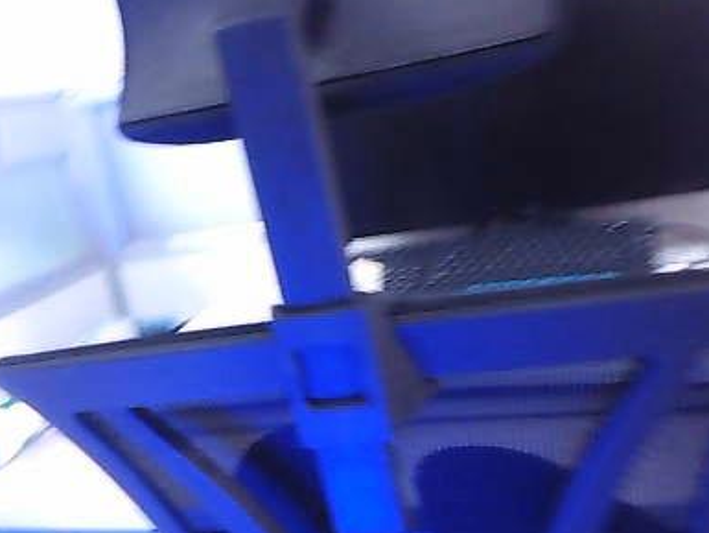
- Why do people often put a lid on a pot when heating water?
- A lid keeps heat and steam in, so the water boils sooner.
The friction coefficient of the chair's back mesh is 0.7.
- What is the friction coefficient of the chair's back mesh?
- The friction coefficient of the chair's back mesh is 0.7.
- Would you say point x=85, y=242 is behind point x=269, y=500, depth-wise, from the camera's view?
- yes
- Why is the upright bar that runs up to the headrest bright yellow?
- The upright bar isn't yellow; it is blue.
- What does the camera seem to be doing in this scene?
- It seems to be moving around behind an office chair at a desk, though no clear handling task is visible.
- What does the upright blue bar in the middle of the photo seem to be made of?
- Hard plastic
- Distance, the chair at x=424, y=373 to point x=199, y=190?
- 112.2 cm
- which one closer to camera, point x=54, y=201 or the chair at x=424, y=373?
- the chair at x=424, y=373
